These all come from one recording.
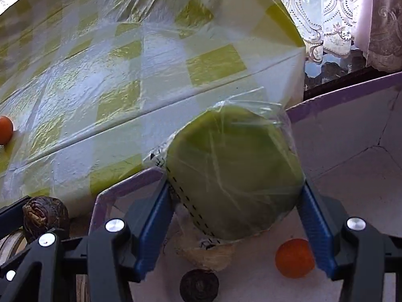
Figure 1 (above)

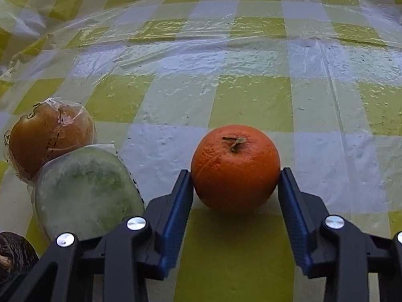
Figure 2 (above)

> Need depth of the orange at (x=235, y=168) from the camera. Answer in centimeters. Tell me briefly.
About 10.3 centimetres from the camera.
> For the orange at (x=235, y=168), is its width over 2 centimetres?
yes
